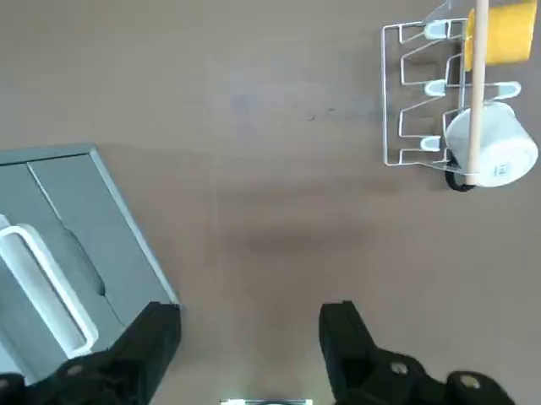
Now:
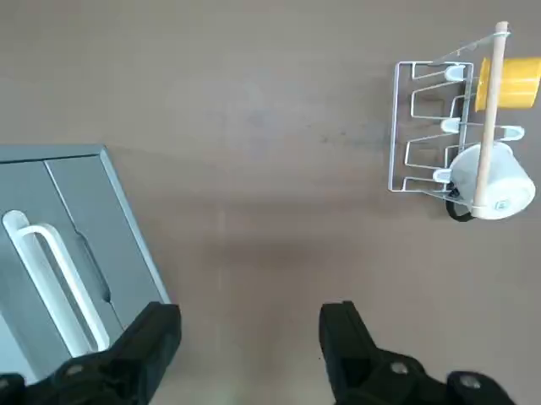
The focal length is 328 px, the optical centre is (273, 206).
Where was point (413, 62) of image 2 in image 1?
[400, 25]
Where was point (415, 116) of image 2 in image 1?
[406, 83]
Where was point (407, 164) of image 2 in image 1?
[402, 135]
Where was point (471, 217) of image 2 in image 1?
[469, 186]
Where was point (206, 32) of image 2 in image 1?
[181, 18]
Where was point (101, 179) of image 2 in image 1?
[92, 177]
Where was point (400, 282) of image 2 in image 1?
[405, 259]
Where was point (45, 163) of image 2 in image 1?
[28, 165]
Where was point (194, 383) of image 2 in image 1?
[206, 369]
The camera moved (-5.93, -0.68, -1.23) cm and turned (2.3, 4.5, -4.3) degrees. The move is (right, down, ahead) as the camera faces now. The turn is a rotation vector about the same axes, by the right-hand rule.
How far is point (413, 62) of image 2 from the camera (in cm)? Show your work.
Same point in image 1: (400, 25)
Lens distortion: small
Without the rotation = (400, 25) rotated by (-2.3, -4.5, 4.3) degrees = (381, 55)
Parallax in x = 381 − 413 = -32 px
Pixels from centre = 381 − 273 = 108 px
Depth = (focal length × move right − pixels from centre × move ahead) ÷ parallax = (328 × (-5.93) − 108 × (-1.23)) ÷ (-32) = (-1945.04 − (-132.84)) ÷ (-32) = -1812.2 ÷ (-32) = 56.6 cm
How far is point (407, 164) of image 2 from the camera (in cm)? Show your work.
Same point in image 1: (402, 135)
Lens distortion: small
Without the rotation = (402, 135) rotated by (-2.3, -4.5, 4.3) degrees = (377, 159)
Parallax in x = 377 − 407 = -30 px
Pixels from centre = 377 − 273 = 104 px
Depth = (focal length × move right − pixels from centre × move ahead) ÷ parallax = (328 × (-5.93) − 104 × (-1.23)) ÷ (-30) = (-1945.04 − (-127.92)) ÷ (-30) = -1817.12 ÷ (-30) = 60.6 cm
